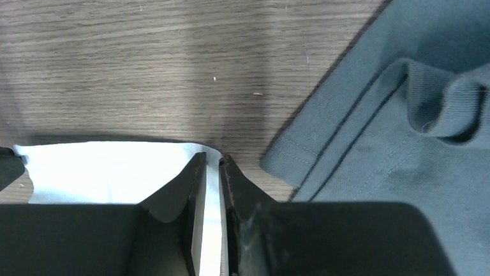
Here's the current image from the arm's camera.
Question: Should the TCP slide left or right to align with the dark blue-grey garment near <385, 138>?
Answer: right

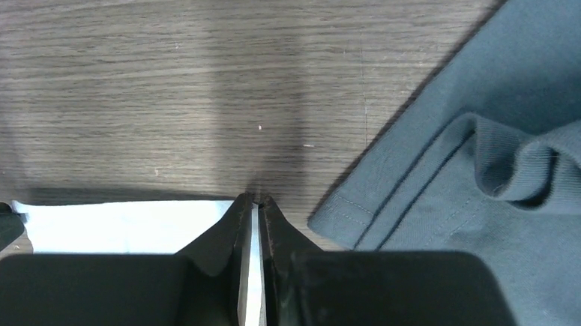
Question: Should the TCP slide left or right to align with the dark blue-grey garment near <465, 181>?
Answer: right

